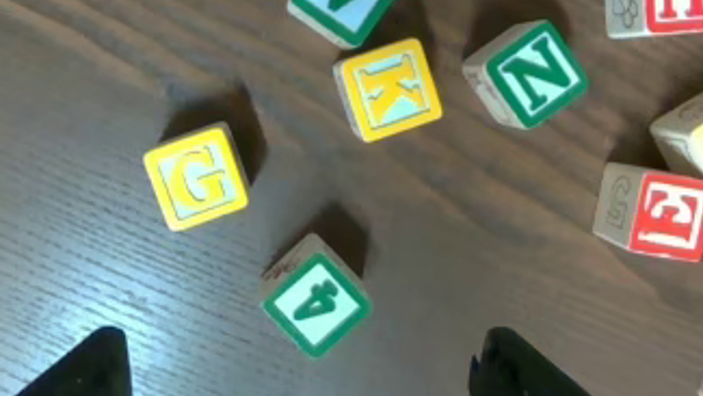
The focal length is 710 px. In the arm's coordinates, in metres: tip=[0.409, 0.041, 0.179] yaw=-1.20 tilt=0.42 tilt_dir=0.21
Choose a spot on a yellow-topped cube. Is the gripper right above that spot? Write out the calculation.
Yellow-topped cube: at (193, 165)
Spot straight below the gripper: (261, 187)
Error right in the image ≈ -0.024 m
Error up in the image ≈ 0.012 m
Image right, in the arm's axes = (cos(yaw), sin(yaw)) = (cos(-1.20), sin(-1.20)) = (0.362, -0.932)
Image up, in the arm's axes = (-sin(yaw), cos(yaw)) = (0.932, 0.362)
Move = error right × image right + error up × image up = -0.024 × (0.362, -0.932) + 0.012 × (0.932, 0.362) = (0.002, 0.027) m
Goal = tip + move = (0.409, 0.041) + (0.002, 0.027) = (0.411, 0.068) m
Distance to move = √(0.002² + 0.027²) = 0.027 m
Lined up (within 0.02 m)? 0.027 ≥ 0.02, so no
